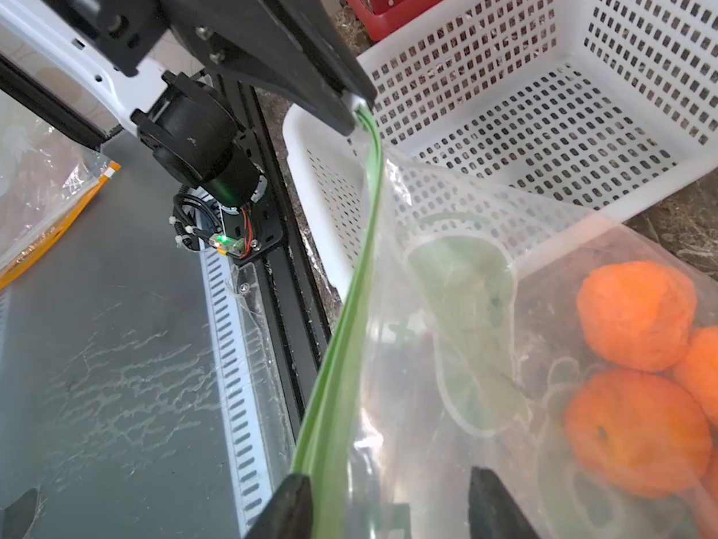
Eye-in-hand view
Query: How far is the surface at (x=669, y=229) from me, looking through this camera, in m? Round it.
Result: 0.30 m.
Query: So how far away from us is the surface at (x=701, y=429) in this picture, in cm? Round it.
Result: 21 cm.
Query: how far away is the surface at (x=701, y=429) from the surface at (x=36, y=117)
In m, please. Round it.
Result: 0.92 m.
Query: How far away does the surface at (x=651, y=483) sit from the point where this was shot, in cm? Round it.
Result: 21 cm.
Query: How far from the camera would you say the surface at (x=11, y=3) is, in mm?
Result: 329 mm.
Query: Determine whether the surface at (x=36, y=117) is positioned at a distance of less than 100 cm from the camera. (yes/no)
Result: Yes.
